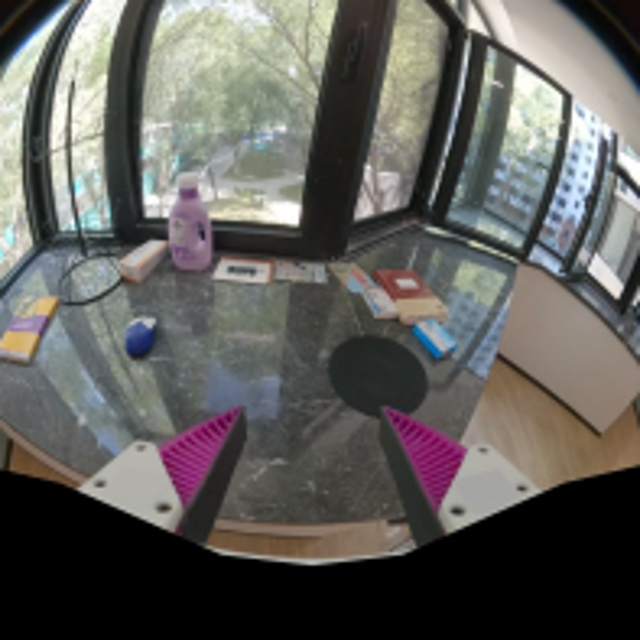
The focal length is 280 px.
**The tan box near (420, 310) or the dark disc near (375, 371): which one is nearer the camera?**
The dark disc.

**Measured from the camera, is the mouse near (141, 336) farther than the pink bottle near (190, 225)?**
Nope.

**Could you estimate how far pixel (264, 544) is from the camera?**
87.3 cm.

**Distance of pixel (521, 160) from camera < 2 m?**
Yep.

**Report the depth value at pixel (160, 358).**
50.7 cm.

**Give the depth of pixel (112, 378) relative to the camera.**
44.1 cm.

